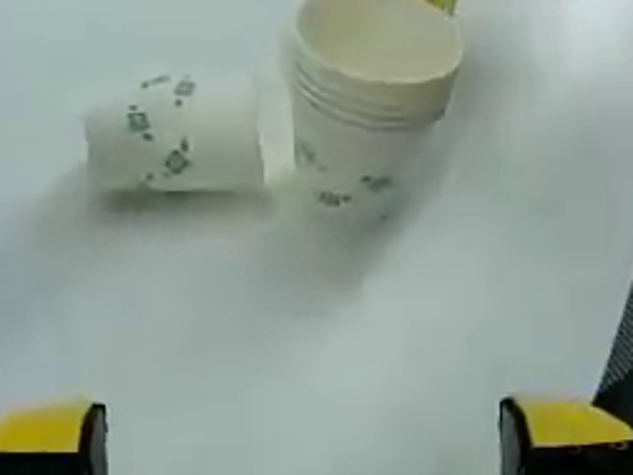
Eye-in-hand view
To fit around the white paper cup @ (187,134), the fingers should spread 58 millimetres.
